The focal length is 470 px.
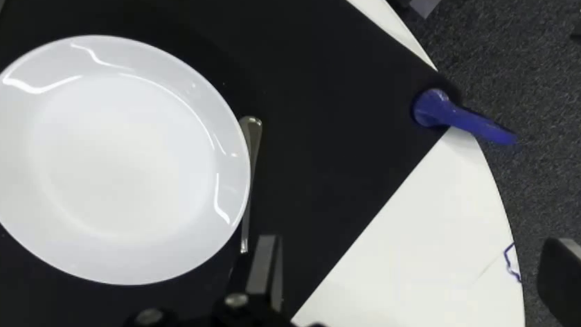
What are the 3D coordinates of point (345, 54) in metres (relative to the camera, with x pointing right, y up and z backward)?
(0.040, 0.079, -0.349)

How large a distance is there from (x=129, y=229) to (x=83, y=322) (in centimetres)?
10.3

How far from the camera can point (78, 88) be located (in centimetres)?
34.7

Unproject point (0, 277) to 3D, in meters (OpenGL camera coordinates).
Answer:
(-0.237, -0.094, -0.396)

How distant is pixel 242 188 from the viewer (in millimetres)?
366

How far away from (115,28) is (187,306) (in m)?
0.232

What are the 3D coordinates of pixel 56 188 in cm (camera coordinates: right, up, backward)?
(-17.7, -2.0, -37.0)

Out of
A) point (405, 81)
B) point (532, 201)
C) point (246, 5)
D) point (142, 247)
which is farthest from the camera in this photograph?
point (532, 201)

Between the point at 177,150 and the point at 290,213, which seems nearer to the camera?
the point at 177,150

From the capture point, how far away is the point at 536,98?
1.168 meters

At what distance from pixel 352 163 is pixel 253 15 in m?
0.132

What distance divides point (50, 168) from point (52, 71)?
7.4 cm

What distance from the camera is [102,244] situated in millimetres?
385

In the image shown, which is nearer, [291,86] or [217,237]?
[291,86]

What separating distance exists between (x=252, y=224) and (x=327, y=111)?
11.2 centimetres

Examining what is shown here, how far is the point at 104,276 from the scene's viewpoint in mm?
384

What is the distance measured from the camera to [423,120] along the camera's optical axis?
36.5 centimetres

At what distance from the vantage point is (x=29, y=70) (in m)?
0.334

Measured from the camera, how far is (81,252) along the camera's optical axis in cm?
38.2

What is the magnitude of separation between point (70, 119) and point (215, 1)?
0.135m

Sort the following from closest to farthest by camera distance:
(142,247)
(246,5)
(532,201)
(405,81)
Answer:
(246,5) < (405,81) < (142,247) < (532,201)

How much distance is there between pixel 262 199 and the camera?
38.4cm

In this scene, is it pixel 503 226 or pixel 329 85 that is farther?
pixel 503 226
